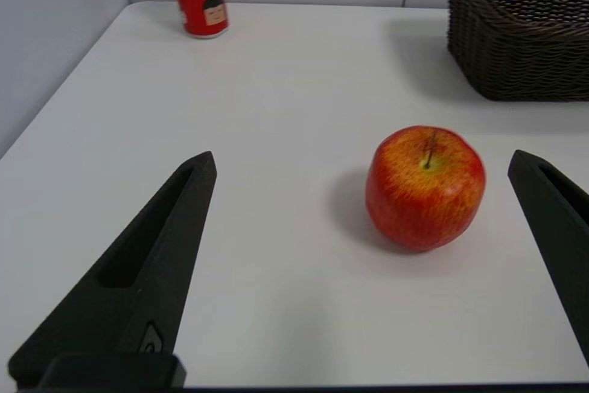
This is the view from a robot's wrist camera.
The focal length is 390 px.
<question>Could you tell me whether the apple would fit into a gap 15 centimeters wide?
A) Yes
B) No</question>
<answer>A</answer>
